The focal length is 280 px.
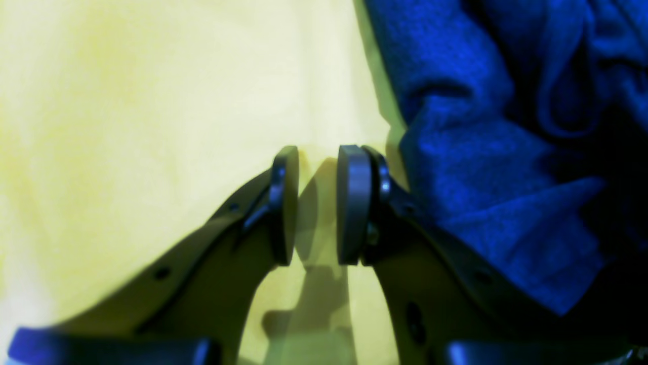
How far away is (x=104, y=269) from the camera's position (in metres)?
0.10

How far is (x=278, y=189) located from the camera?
8.4 cm

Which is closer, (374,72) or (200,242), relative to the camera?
(200,242)

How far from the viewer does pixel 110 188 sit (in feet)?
0.34

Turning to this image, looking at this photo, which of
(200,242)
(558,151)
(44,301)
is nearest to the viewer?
(200,242)

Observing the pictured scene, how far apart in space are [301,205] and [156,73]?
78 millimetres

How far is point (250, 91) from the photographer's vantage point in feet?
0.38

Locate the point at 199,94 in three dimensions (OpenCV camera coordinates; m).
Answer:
(-0.053, -0.037, 0.112)

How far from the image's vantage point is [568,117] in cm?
13.8

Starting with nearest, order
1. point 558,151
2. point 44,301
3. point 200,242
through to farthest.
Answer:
point 200,242 → point 44,301 → point 558,151

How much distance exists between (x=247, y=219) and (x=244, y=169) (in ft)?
0.13

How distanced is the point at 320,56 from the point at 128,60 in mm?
77

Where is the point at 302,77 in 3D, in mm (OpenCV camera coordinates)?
(-12, -47, 121)

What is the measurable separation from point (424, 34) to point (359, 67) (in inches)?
1.21

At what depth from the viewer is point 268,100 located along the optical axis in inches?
4.64

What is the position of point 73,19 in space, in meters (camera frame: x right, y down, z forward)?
(-0.097, -0.063, 0.102)

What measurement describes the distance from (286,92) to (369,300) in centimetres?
10.0

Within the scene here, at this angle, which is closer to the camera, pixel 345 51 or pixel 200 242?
pixel 200 242

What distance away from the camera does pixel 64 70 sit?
10.0 centimetres

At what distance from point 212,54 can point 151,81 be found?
26mm

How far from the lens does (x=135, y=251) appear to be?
10.4cm

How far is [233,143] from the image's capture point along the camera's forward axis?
11.4 cm

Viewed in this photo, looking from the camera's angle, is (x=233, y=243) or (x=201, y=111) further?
(x=201, y=111)
